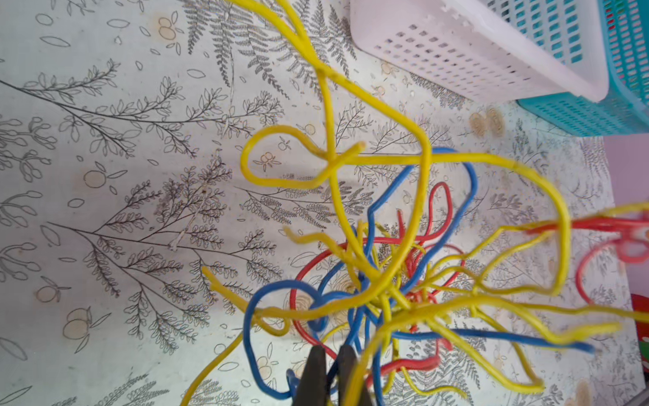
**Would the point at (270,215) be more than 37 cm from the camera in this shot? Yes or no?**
No

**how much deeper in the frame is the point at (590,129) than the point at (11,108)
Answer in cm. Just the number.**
27.3

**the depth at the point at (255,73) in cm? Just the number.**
20.3

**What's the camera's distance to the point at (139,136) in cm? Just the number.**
16.5

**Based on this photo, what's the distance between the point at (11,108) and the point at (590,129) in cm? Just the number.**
61.8

